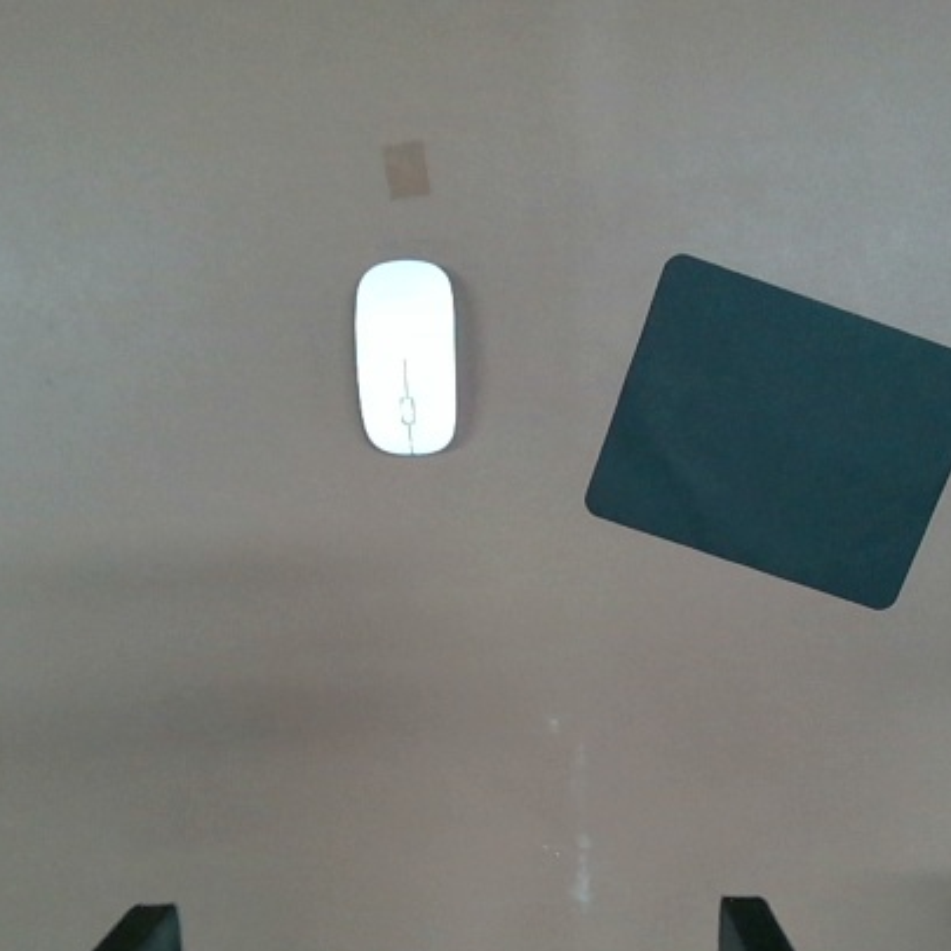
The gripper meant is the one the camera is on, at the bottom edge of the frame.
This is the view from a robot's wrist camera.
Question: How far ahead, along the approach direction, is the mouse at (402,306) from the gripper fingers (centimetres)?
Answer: 38.1 cm.

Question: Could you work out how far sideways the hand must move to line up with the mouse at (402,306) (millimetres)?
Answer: 54 mm left.

